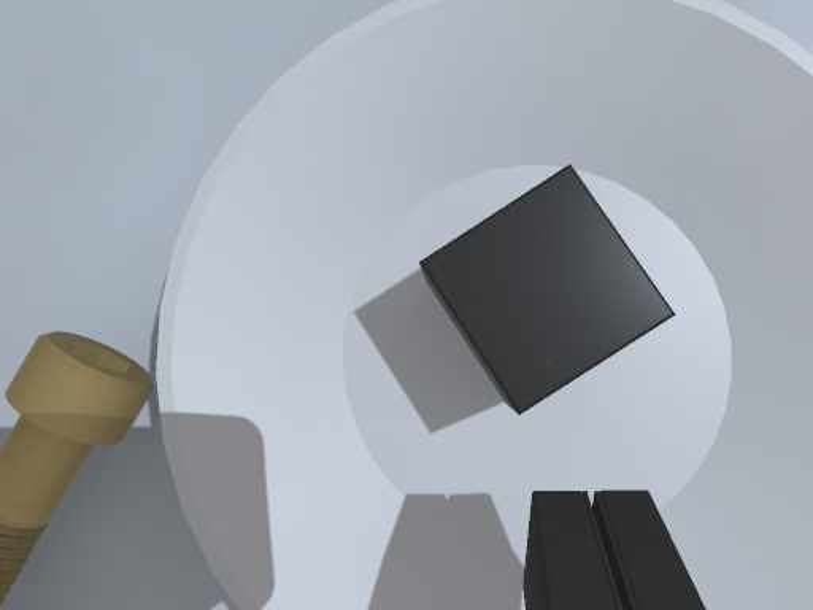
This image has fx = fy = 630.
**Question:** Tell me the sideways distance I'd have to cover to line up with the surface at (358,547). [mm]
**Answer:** 37 mm left

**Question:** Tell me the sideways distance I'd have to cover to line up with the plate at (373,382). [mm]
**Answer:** 35 mm left

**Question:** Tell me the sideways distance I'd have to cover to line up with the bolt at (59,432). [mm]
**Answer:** 95 mm left

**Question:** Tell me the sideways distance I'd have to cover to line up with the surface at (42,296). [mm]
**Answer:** 114 mm left

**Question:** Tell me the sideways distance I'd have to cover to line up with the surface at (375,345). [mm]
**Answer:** 35 mm left

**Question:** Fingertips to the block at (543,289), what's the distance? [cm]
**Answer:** roughly 4.0 cm

